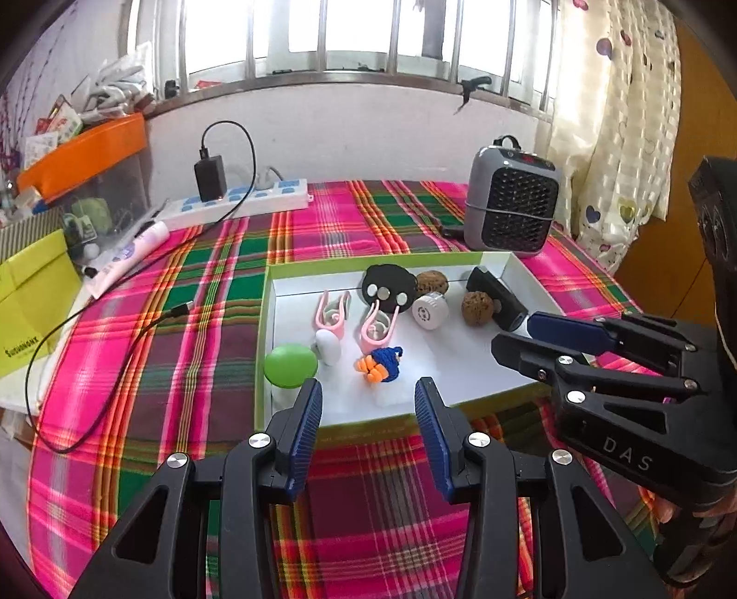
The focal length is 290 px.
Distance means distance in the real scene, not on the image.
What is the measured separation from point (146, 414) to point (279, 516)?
0.127 metres

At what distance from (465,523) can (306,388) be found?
123 millimetres

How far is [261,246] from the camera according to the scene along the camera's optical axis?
1.037 ft

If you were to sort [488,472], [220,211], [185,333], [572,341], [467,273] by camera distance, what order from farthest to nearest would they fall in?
1. [220,211]
2. [467,273]
3. [185,333]
4. [572,341]
5. [488,472]

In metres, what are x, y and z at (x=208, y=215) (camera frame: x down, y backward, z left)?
(-0.128, -0.368, 0.239)

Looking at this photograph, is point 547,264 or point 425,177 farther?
point 425,177

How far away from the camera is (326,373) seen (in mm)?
194

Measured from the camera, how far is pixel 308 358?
0.166m

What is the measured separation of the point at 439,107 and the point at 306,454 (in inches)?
25.27

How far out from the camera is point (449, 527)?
11.8cm

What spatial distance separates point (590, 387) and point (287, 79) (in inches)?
23.82

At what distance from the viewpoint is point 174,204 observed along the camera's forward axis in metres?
0.382

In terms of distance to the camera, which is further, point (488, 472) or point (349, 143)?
point (349, 143)

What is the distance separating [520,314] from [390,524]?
18.6cm

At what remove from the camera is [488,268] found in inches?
10.93

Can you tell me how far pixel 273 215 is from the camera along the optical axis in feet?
1.267

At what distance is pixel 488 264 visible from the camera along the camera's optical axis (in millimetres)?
273

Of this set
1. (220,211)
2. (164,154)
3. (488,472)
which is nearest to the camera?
(488,472)

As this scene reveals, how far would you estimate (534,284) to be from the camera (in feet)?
0.779

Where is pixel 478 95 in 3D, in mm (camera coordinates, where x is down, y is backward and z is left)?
(-458, -480, -242)

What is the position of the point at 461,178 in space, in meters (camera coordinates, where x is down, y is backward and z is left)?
(-0.289, -0.610, -0.219)

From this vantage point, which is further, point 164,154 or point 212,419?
point 164,154

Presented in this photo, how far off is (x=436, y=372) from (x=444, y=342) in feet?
0.102
